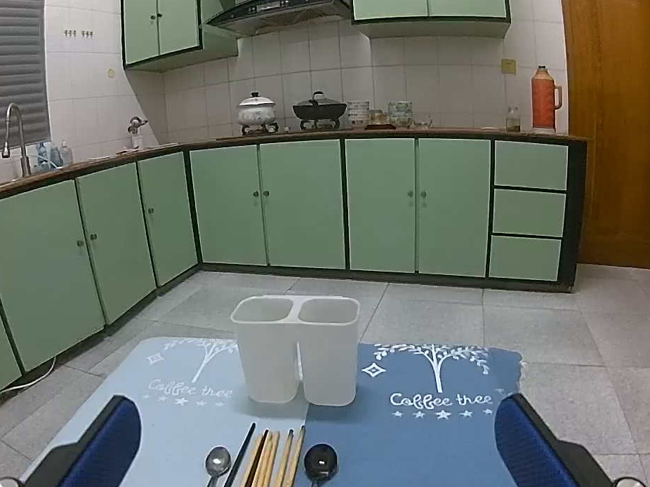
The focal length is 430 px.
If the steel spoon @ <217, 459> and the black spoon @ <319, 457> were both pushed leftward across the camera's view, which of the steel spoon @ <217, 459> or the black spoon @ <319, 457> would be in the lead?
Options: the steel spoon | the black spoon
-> the steel spoon
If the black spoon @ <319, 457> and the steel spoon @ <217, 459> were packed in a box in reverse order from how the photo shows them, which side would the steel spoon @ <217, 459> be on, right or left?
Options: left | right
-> right
